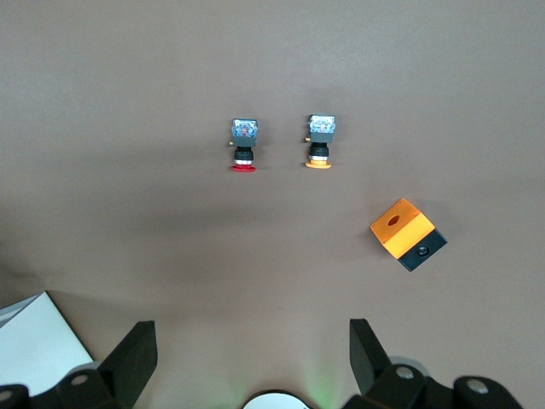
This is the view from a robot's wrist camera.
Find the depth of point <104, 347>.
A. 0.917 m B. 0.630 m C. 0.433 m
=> B. 0.630 m
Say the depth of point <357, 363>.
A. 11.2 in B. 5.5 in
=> B. 5.5 in
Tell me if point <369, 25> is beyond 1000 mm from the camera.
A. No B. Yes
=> A. No
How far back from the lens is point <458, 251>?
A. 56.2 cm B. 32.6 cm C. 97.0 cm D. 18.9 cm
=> A. 56.2 cm
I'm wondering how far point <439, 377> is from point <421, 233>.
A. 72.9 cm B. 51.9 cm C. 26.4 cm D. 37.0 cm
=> D. 37.0 cm
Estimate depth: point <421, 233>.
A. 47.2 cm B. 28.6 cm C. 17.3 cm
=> A. 47.2 cm
